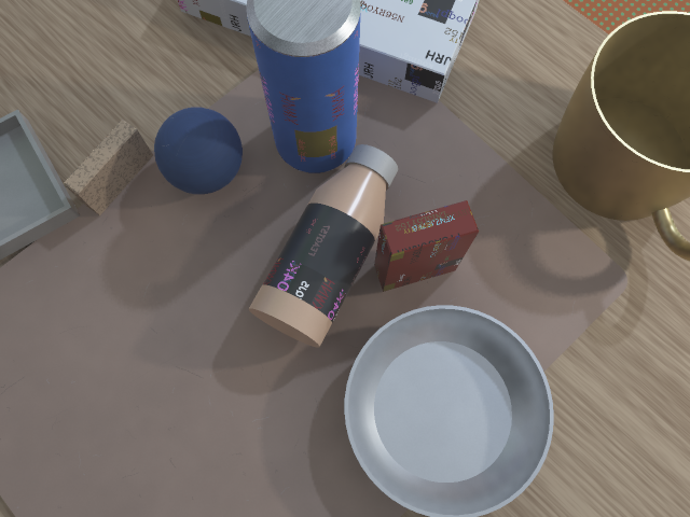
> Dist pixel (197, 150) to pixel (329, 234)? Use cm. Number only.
9.0
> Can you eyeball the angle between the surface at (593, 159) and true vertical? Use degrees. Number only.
2
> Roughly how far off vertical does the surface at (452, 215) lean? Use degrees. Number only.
90
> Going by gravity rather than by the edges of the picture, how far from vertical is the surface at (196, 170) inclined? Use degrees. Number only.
37
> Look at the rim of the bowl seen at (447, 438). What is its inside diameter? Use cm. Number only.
10.8
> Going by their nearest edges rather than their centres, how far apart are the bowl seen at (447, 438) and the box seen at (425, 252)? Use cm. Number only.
2.1
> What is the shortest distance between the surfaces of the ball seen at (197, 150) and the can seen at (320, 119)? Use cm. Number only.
2.0
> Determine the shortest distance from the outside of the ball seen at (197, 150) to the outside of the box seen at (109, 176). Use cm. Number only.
1.1
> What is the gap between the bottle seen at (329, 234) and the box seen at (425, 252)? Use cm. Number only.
0.4
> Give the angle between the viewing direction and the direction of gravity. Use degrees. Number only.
17
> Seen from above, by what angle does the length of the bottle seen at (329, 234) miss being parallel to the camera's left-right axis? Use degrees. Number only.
63
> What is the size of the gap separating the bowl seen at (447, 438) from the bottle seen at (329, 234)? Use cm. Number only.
2.2
